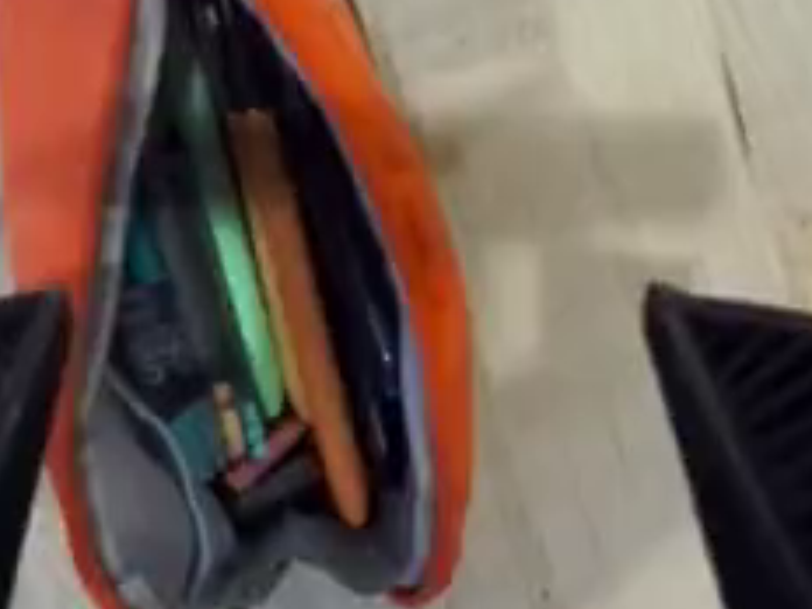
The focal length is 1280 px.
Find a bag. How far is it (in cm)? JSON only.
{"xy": [211, 169], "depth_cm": 32.5}
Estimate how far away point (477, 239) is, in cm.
36.9
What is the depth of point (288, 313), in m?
0.33
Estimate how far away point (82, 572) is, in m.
0.28
